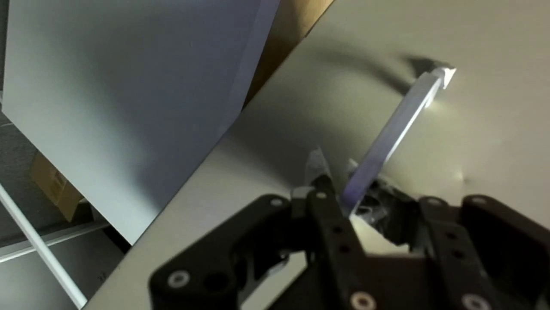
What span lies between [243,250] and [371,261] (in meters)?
0.039

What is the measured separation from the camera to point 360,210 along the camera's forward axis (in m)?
0.158

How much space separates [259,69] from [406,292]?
35.7cm

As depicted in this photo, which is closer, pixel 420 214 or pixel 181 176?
pixel 420 214

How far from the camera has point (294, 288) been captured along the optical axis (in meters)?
0.084

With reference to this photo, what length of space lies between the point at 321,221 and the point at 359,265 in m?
0.023

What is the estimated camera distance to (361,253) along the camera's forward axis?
8.8 centimetres

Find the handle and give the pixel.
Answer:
(399, 120)

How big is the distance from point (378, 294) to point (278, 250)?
0.055 meters

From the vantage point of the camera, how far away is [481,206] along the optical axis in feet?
0.382

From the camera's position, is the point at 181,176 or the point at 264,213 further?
the point at 181,176

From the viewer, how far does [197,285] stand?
81mm

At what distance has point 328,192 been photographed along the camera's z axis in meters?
0.133

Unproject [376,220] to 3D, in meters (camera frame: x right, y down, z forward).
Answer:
(0.044, 0.029, 0.140)

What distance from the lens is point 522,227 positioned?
10.5 centimetres

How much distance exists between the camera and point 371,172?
14.5 cm

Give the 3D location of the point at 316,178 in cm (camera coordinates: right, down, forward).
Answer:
(1.9, 1.1, 15.2)
